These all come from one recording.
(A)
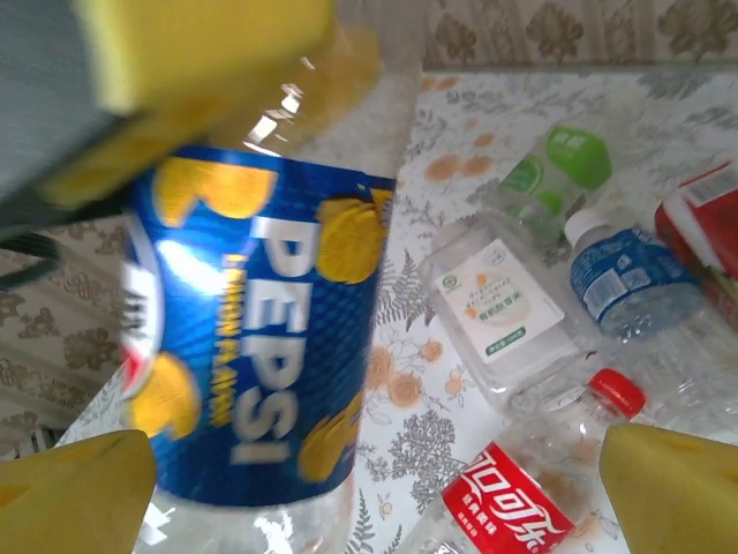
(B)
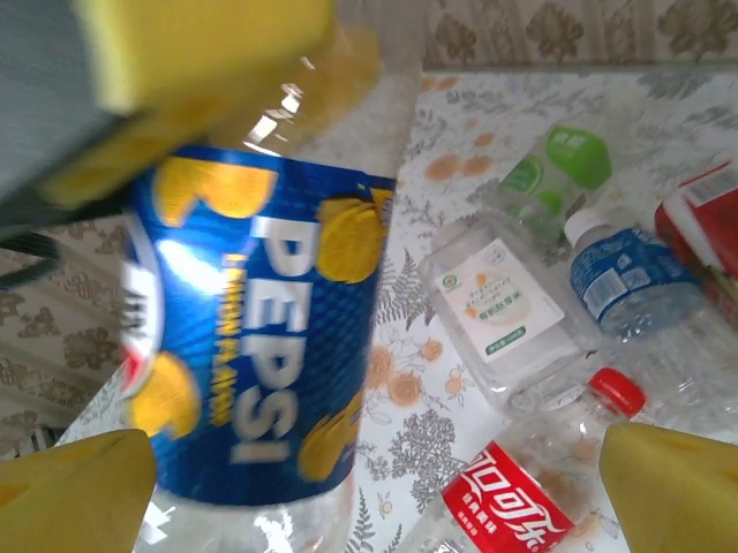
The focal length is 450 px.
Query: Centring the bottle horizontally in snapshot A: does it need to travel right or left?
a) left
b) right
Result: a)
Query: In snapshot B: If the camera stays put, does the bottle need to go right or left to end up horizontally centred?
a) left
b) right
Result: a)
